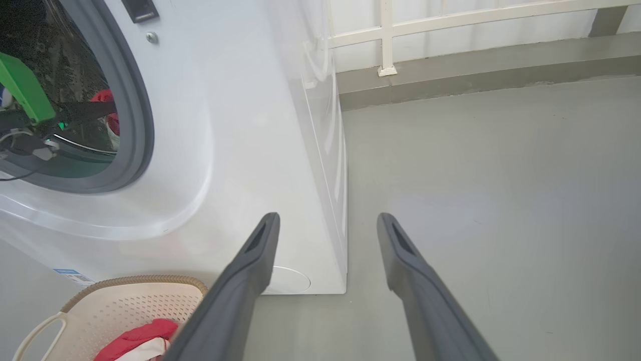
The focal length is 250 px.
Camera-to-spot at pixel (590,62) range, in inches? A rough figure will do. Just the number.
28

please estimate depth for the spot at pixel (213,53)
Measure in inches. A rough figure will do. Just the number.
6

Quick sanity check: the spot at pixel (189,105) more than 10 inches out from the camera? True or false?
False

Nearer to camera: the spot at pixel (286,312), or the spot at pixel (127,232)?
spot at pixel (127,232)

